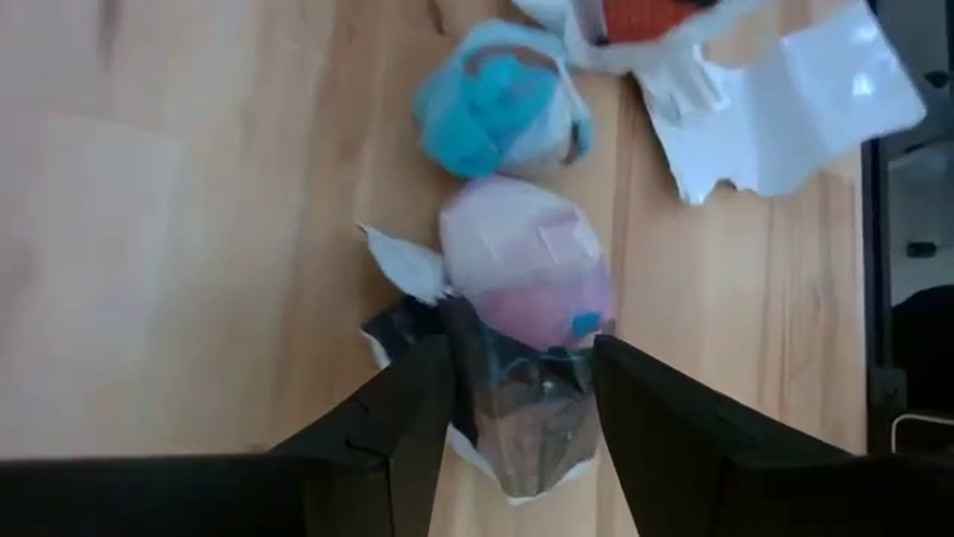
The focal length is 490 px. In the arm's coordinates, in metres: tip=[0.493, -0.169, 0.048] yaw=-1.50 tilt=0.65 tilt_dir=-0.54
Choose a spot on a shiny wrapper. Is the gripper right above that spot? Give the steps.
Shiny wrapper: at (528, 416)
Going straight down, the gripper lands at: (520, 358)
Gap right in the image ≈ 0.003 m
Gap up in the image ≈ -0.013 m
Image right, in the arm's axes = (cos(yaw), sin(yaw)) = (cos(-1.50), sin(-1.50)) = (0.071, -0.997)
Image up, in the arm's axes = (-sin(yaw), cos(yaw)) = (0.997, 0.071)
Move = gap right * image right + gap up * image up = 0.003 * (0.071, -0.997) + (-0.013) * (0.997, 0.071) = (-0.013, -0.004) m
Goal = tip + move = (0.493, -0.169) + (-0.013, -0.004) = (0.480, -0.173) m
Distance to move = sqrt((-0.013)^2 + (-0.004)^2) = 0.014 m
Lined up (within 0.02 m)? 0.014 < 0.02, so yes
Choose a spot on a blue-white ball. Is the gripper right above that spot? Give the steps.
Blue-white ball: at (492, 105)
Going straight down, the gripper lands at: (520, 358)
Gap right in the image ≈ -0.004 m
Gap up in the image ≈ 0.065 m
Image right, in the arm's axes = (cos(yaw), sin(yaw)) = (cos(-1.50), sin(-1.50)) = (0.071, -0.997)
Image up, in the arm's axes = (-sin(yaw), cos(yaw)) = (0.997, 0.071)
Move = gap right * image right + gap up * image up = -0.004 * (0.071, -0.997) + 0.065 * (0.997, 0.071) = (0.065, 0.009) m
Goal = tip + move = (0.493, -0.169) + (0.065, 0.009) = (0.558, -0.160) m
Distance to move = sqrt(0.065^2 + 0.009^2) = 0.066 m
Lined up (within 0.02 m)? 0.066 >= 0.02, so no
